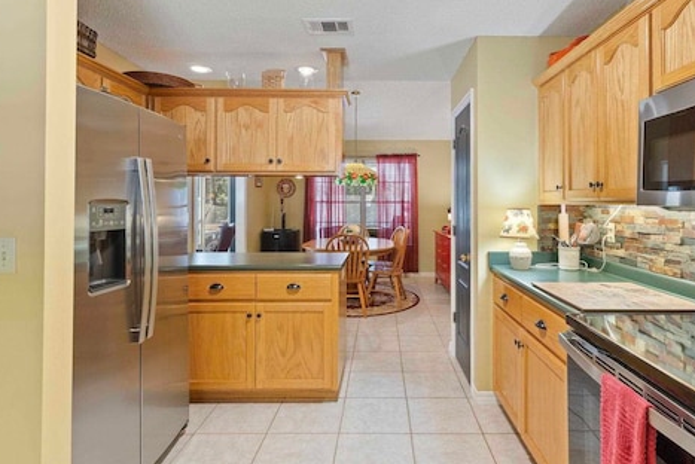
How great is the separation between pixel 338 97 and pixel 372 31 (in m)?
0.58

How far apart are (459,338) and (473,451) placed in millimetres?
1127

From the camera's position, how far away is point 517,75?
8.40 feet

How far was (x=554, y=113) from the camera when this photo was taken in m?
2.30

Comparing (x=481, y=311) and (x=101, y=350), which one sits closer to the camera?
(x=101, y=350)

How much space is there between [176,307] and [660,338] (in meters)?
2.22

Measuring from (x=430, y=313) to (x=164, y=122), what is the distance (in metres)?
3.73

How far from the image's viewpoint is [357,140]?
7408 mm

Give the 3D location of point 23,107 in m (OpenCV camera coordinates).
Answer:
(-1.07, -0.42, 1.45)

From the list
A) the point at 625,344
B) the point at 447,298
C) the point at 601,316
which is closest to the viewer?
the point at 625,344

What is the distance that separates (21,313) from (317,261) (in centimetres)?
171

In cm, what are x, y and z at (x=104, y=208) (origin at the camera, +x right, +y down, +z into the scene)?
(-96, -10, 176)

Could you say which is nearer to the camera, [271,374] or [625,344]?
[625,344]

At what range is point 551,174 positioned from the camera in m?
2.37

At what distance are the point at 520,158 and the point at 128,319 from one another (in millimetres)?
2329

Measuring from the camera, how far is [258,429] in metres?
2.57

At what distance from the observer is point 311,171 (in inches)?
122

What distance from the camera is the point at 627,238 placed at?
7.07 ft

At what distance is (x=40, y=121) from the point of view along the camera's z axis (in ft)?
4.73

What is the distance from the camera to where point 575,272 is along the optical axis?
2310mm

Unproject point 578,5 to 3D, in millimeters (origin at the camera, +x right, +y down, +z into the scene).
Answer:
(1264, -1242, 2078)

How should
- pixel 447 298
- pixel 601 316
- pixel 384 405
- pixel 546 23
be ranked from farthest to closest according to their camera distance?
pixel 447 298
pixel 384 405
pixel 546 23
pixel 601 316

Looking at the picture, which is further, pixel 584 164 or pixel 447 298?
pixel 447 298
